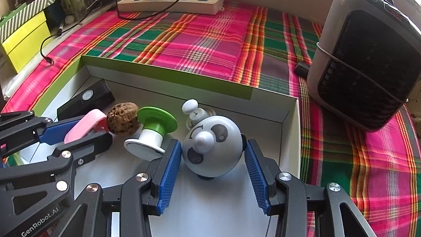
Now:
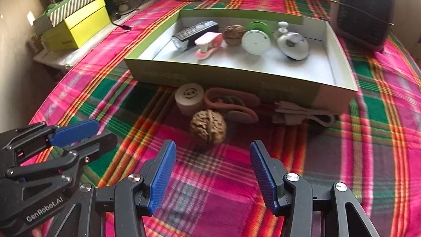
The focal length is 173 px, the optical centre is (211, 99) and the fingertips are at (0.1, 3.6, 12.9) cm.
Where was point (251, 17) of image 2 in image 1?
[171, 80]
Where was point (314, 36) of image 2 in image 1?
[270, 116]
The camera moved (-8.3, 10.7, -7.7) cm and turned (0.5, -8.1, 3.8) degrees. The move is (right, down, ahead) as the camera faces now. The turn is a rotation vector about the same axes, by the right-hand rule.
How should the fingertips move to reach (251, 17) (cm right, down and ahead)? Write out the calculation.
In image 1: (171, 80)
Lens distortion: too large to triangulate
Depth ≈ 23.3 cm
Right of the camera ≈ 6.1 cm
Down from the camera ≈ -12.2 cm
From the fingertips = (right, down, depth) - fingertips = (6.1, -12.2, 23.3) - (0.1, 3.6, 12.9) = (6.0, -15.8, 10.4) cm
Would the fingertips close on that exact spot? no
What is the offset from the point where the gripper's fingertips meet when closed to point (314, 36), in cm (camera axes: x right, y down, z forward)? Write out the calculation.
In image 1: (270, 116)
Lens distortion: too large to triangulate
Depth ≈ 21.3 cm
Right of the camera ≈ 15.5 cm
Down from the camera ≈ -9.5 cm
From the fingertips = (right, down, depth) - fingertips = (15.5, -9.5, 21.3) - (0.1, 3.6, 12.9) = (15.4, -13.1, 8.4) cm
Would the fingertips close on that exact spot? no
